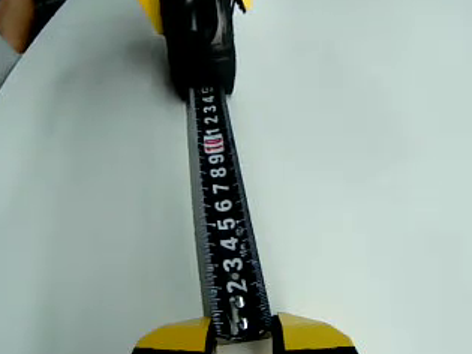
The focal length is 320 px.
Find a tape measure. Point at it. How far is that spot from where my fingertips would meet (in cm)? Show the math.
Where the fingertips would meet: at (244, 314), depth ≈ 12.5 cm
Tape measure: at (231, 273), depth ≈ 12.2 cm
Forward = object depth − fingertip depth = 12.2 − 12.5 = -0.3 cm
Right of the fingertips ≈ -0.5 cm
Down from the fingertips ≈ -2.0 cm
Straight-line distance = √(forward² + right² + down²) = √((-0.3)² + (-0.5)² + (-2.0)²) = 2.1 cm
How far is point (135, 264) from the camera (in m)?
0.14
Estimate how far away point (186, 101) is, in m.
0.21
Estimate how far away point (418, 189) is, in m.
0.16
